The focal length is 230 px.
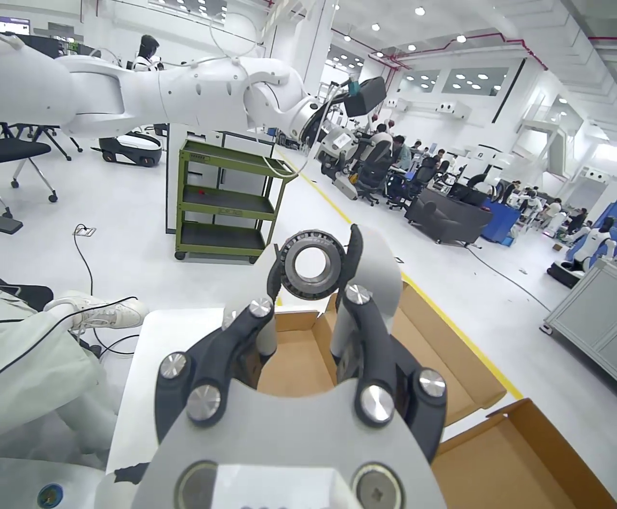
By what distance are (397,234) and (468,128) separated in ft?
12.760

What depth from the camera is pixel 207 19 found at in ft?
15.764

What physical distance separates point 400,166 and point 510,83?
10.200ft

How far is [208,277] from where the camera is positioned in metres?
1.508

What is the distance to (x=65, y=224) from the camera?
61.99 inches

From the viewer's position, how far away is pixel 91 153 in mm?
2755

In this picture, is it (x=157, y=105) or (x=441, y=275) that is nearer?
(x=157, y=105)

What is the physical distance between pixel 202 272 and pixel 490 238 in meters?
3.892

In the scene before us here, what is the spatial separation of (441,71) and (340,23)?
8.595 feet

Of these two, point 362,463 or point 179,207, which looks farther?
point 179,207

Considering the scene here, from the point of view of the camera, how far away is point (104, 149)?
2.591 metres

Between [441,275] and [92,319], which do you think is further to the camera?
[441,275]

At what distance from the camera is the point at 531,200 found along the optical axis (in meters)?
3.607

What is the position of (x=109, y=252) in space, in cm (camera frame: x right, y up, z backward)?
(-125.5, -5.9, -146.9)

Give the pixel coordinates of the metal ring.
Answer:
(313, 287)

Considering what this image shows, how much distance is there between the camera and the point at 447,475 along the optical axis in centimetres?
30.6

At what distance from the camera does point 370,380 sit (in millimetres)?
61

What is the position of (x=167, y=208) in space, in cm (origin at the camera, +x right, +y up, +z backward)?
(-102.6, 26.8, -175.1)
